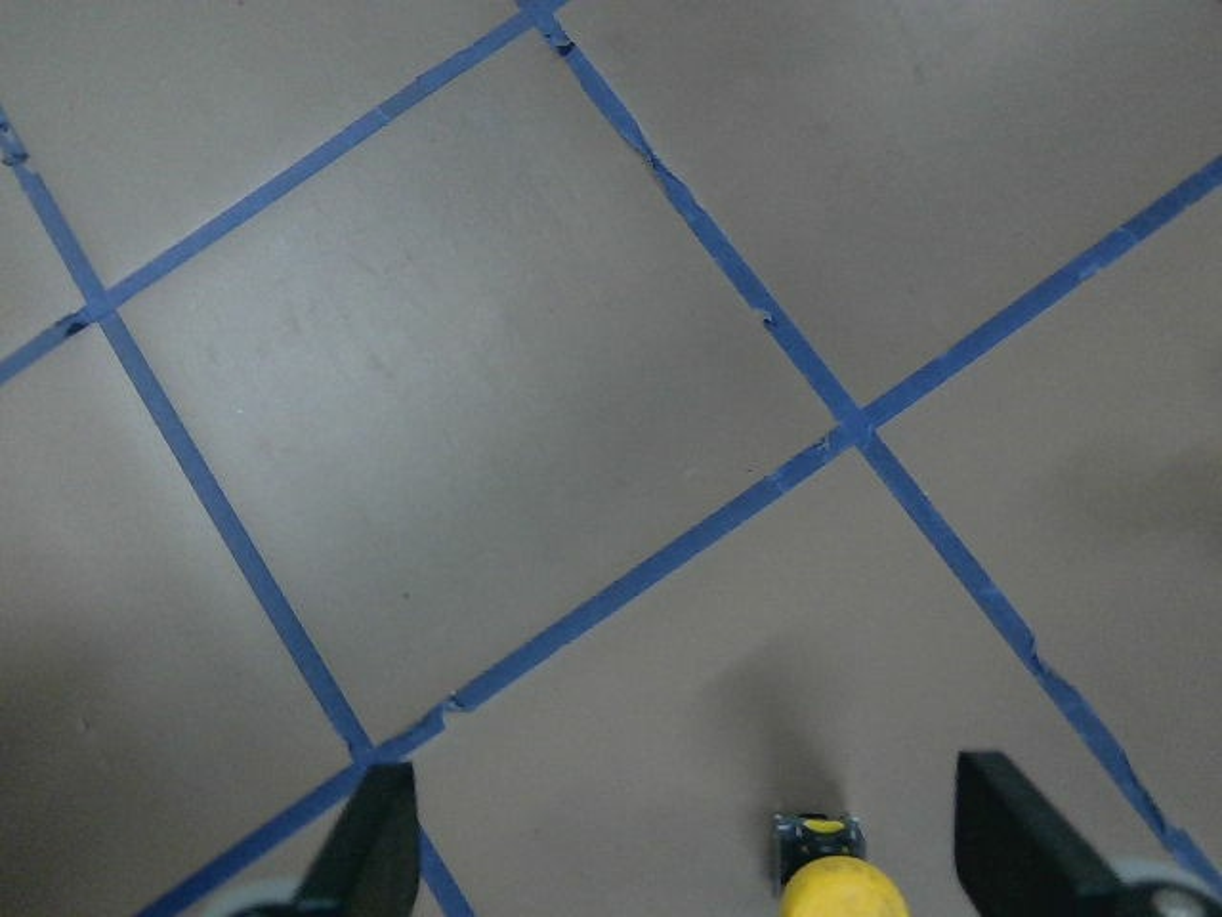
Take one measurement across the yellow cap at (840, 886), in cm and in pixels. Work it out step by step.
Real span ≈ 4.0 cm
Opposite edges: (785, 886), (896, 886)
Apparent span = 896 − 785 = 111 px
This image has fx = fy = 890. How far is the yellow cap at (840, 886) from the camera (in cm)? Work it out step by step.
Distance = focal length × real span / apparent span = 890 × 4.0 / 111 = 32.1 cm
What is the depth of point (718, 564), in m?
0.38
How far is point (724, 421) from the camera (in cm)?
38.4
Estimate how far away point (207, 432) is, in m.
0.42
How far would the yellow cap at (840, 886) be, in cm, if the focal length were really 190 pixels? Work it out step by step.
Distance = focal length × real span / apparent span = 190 × 4.0 / 111 = 6.8 cm
